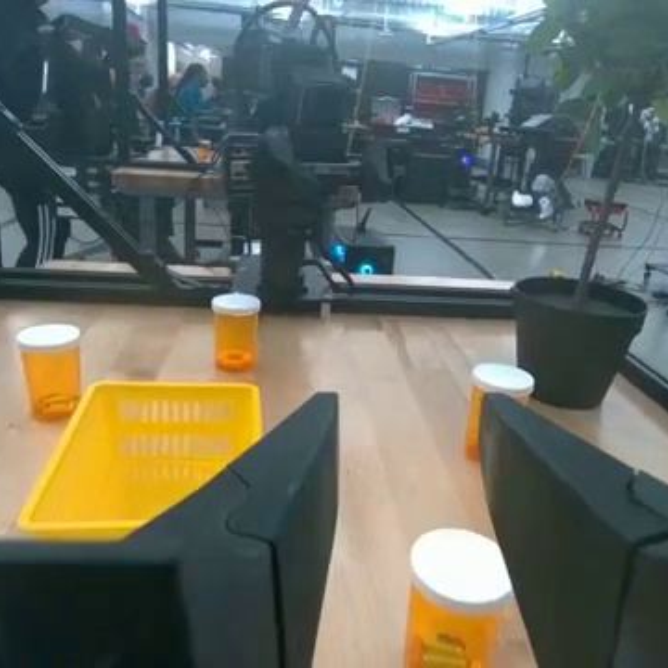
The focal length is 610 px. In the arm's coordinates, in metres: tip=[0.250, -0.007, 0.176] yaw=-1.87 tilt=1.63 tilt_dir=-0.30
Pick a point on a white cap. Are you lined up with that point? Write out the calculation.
White cap: at (461, 572)
Where the gripper would land, going straight down: below the image
Gap right in the image ≈ 0.048 m
Gap up in the image ≈ 0.117 m
Image right, in the arm's axes = (cos(yaw), sin(yaw)) = (cos(-1.87), sin(-1.87)) = (-0.295, -0.956)
Image up, in the arm's axes = (-sin(yaw), cos(yaw)) = (0.956, -0.295)
Move = gap right × image right + gap up × image up = 0.048 × (-0.295, -0.956) + 0.117 × (0.956, -0.295) = (0.098, -0.080) m
Goal = tip + move = (0.250, -0.007) + (0.098, -0.080) = (0.348, -0.087) m
Distance to move = √(0.098² + (-0.080)²) = 0.127 m
Lined up (within 0.02 m)? 0.127 ≥ 0.02, so no
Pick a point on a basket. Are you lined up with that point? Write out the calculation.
Basket: at (154, 436)
Where the gripper would land, going straight down: below the image
Gap right in the image ≈ -0.129 m
Gap up in the image ≈ 0.269 m
Image right, in the arm's axes = (cos(yaw), sin(yaw)) = (cos(-1.87), sin(-1.87)) = (-0.295, -0.956)
Image up, in the arm's axes = (-sin(yaw), cos(yaw)) = (0.956, -0.295)
Move = gap right × image right + gap up × image up = -0.129 × (-0.295, -0.956) + 0.269 × (0.956, -0.295) = (0.295, 0.044) m
Goal = tip + move = (0.250, -0.007) + (0.295, 0.044) = (0.545, 0.037) m
Distance to move = √(0.295² + 0.044²) = 0.298 m
Lined up (within 0.02 m)? 0.298 ≥ 0.02, so no
